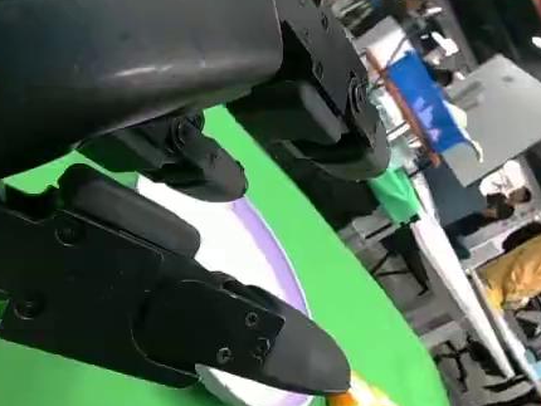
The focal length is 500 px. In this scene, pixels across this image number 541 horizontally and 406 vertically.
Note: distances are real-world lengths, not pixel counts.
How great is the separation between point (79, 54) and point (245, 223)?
14.54 inches

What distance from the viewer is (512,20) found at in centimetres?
580.4

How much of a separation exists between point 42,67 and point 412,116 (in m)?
1.139

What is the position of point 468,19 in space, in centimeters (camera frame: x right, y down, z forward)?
(239.4, -223.2, 589.6)

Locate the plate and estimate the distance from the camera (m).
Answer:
[262,272], 0.423 m

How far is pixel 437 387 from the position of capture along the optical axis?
0.755m

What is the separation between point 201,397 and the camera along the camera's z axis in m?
0.284

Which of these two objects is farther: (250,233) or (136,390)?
(250,233)

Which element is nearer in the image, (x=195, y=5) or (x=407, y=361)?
(x=195, y=5)

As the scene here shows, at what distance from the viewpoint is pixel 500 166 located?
135.4 cm

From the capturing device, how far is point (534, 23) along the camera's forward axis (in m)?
5.753

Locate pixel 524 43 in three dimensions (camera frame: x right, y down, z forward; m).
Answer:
(3.060, -1.941, 5.850)

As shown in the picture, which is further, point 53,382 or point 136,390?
point 136,390

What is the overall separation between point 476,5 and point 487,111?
508.9 centimetres

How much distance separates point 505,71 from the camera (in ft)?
5.380

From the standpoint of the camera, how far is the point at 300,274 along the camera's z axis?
0.523m

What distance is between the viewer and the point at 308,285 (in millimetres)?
526

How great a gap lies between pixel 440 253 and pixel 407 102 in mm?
523
